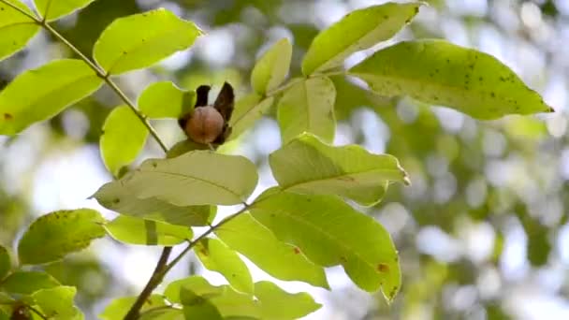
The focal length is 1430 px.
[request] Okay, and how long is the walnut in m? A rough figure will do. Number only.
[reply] 0.05
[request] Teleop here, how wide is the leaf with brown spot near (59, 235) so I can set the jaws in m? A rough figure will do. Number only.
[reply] 0.03
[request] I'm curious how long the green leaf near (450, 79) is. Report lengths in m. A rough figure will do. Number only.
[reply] 0.16
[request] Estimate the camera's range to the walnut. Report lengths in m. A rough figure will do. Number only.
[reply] 1.10
